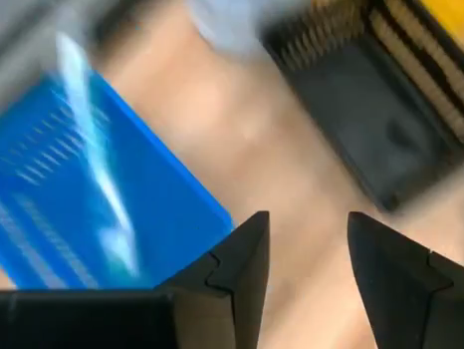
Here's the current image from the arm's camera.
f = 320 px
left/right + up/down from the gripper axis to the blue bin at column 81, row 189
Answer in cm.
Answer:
left by 15.9 / down by 3.8
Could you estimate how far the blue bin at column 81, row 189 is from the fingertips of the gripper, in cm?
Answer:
20.4
